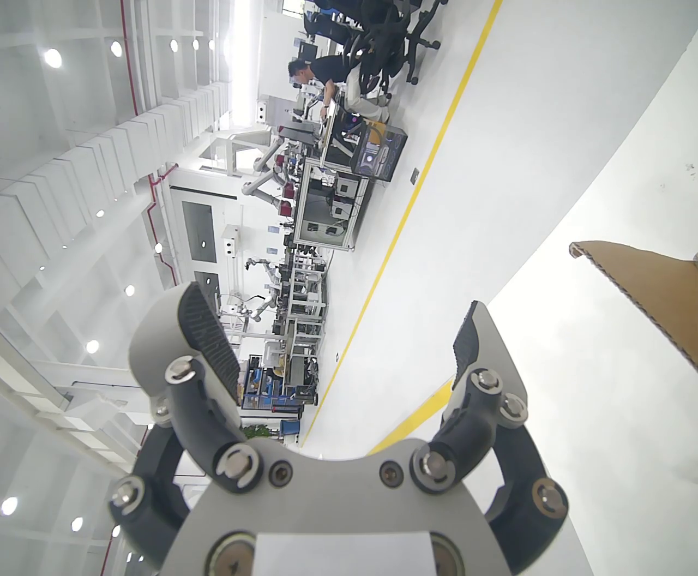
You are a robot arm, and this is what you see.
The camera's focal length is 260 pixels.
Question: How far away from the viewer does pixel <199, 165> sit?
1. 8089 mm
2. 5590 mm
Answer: 1.

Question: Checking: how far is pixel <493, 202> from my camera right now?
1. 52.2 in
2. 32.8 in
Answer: 1.

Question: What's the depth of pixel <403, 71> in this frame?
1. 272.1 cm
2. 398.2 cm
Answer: 1.

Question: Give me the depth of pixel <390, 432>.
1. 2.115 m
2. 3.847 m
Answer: 1.

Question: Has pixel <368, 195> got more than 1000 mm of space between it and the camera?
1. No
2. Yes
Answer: 2.

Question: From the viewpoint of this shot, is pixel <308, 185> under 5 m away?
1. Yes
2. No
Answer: 1.

